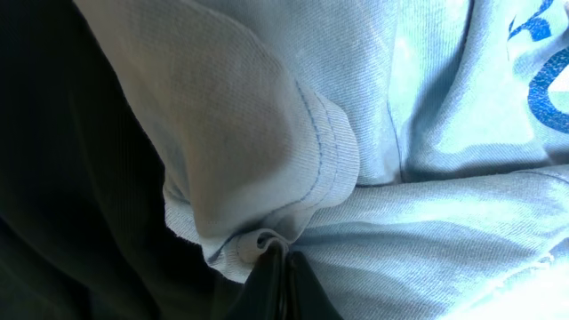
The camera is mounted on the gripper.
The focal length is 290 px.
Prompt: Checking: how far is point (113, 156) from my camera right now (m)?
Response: Point (113, 156) sits about 0.103 m away.

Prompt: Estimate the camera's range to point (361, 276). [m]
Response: Somewhere near 0.120 m.

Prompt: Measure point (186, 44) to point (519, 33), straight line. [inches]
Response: Approximately 4.7 in.

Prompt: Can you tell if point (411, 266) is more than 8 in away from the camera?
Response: nope

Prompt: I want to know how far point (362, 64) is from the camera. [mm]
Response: It's about 98 mm away.

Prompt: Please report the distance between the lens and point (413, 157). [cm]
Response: About 12.3 cm.

